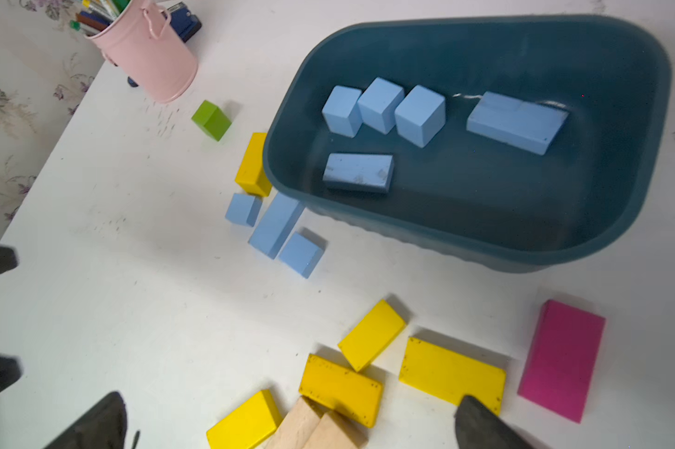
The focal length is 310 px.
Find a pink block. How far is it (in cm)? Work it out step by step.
Pixel: (560, 365)
Edges: (548, 408), (578, 308)
Apparent span = sqrt((578 - 548)**2 + (408 - 308)**2) = 104 px
True span ~ 6.0 cm
Depth = focal length * true span / apparent span = 310 * 6.0 / 104 = 17.9 cm
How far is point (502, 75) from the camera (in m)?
0.267
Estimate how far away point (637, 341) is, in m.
0.189
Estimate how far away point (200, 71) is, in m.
0.479
